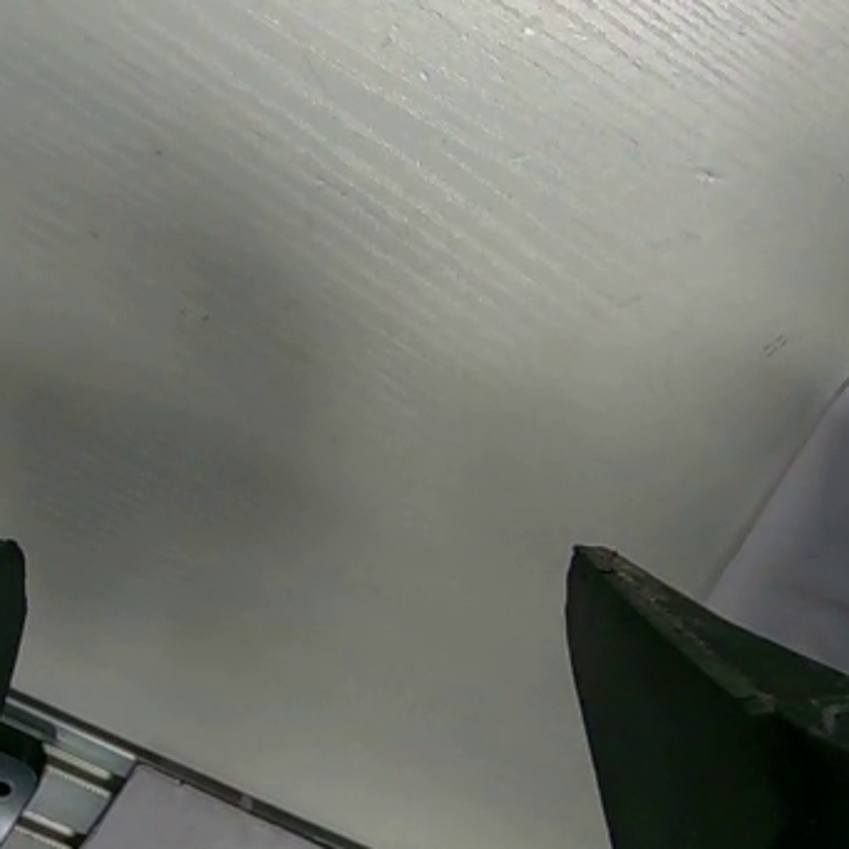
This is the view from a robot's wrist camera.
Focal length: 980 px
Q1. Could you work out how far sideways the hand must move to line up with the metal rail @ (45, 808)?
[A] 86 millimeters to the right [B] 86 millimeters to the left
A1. [B]

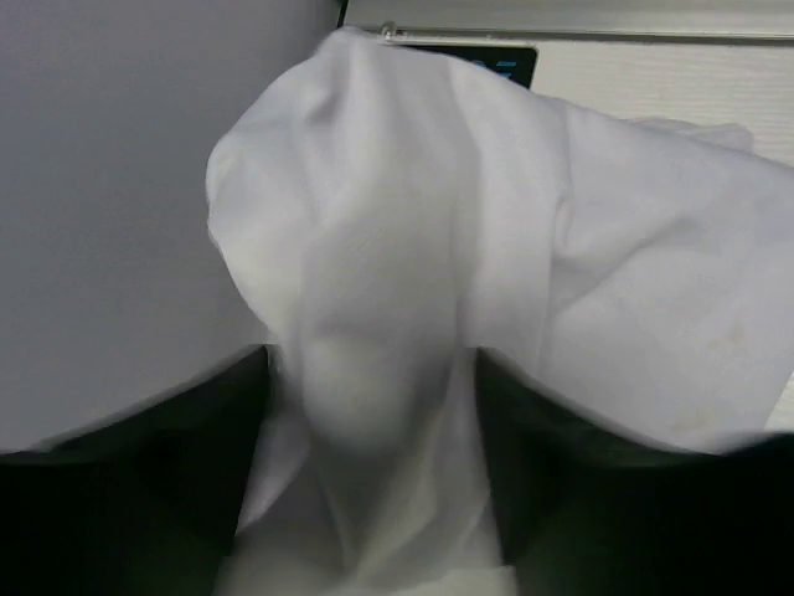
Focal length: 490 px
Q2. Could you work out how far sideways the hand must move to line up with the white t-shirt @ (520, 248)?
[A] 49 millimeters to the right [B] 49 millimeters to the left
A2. [A]

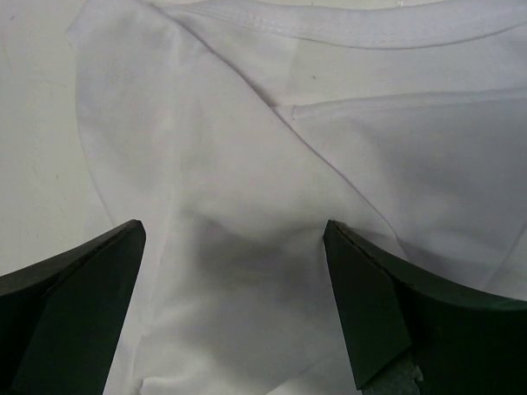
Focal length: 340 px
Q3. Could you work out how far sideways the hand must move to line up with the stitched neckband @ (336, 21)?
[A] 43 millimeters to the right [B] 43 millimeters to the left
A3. [A]

